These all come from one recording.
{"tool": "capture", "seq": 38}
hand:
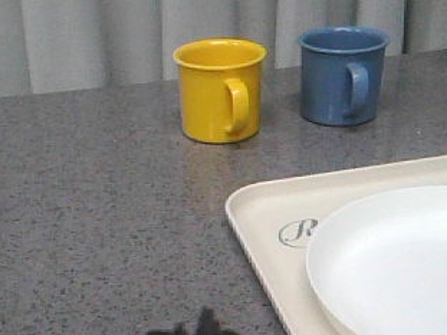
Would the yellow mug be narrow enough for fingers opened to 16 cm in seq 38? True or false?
true
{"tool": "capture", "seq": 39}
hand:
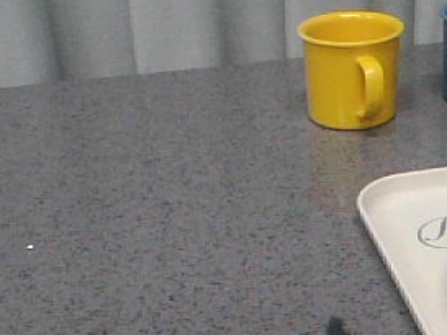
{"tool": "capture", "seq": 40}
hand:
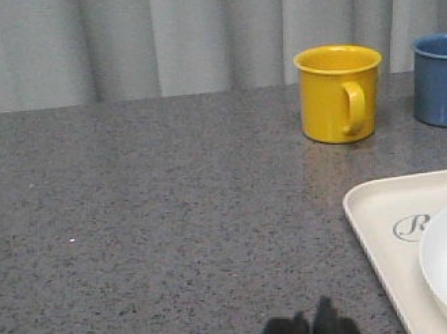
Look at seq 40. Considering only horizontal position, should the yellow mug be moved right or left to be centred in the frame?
left
